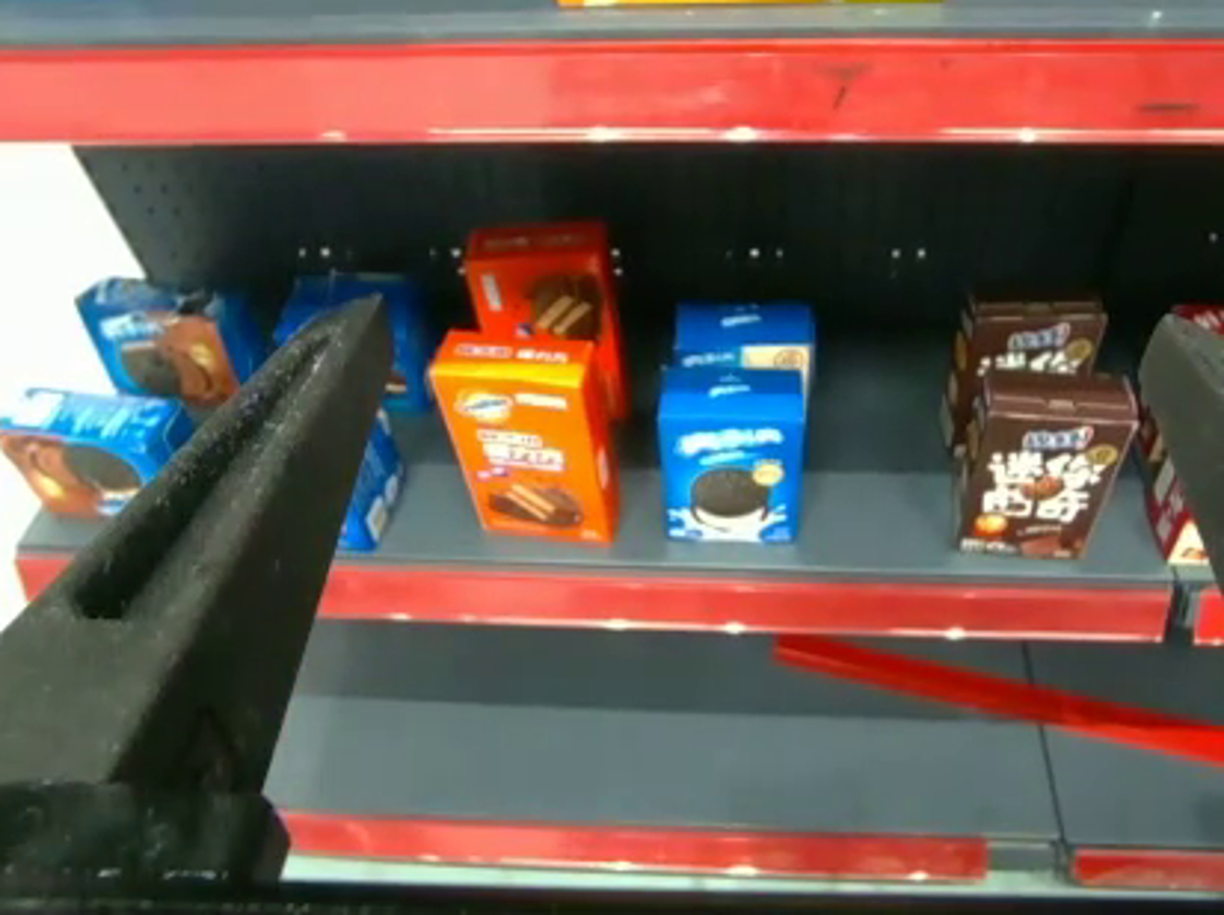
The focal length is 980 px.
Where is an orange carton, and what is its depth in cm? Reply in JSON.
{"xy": [517, 386], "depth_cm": 62.4}
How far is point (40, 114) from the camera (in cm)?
43.7
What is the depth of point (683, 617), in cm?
74.2
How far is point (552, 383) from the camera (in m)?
0.618
